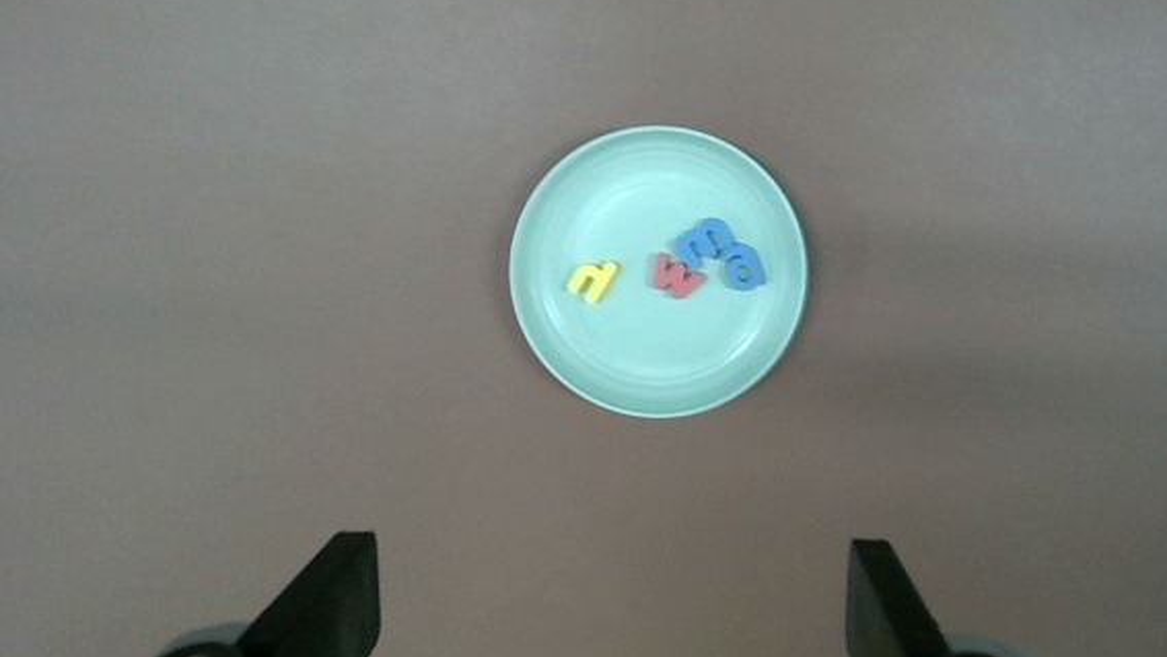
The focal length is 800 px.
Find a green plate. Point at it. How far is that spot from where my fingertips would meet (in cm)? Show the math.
Where the fingertips would meet: at (615, 578), depth ≈ 16.4 cm
Green plate: at (643, 351), depth ≈ 56.9 cm
Ahead = object depth - fingertip depth = 56.9 - 16.4 = 40.5 cm
Right of the fingertips ≈ -0.5 cm
Down from the fingertips ≈ -0.9 cm
Distance = √(ahead² + right² + down²) = √(40.5² + (-0.5)² + (-0.9)²) = 40.5 cm
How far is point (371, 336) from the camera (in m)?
0.573
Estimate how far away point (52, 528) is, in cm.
59.5
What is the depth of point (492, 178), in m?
0.554
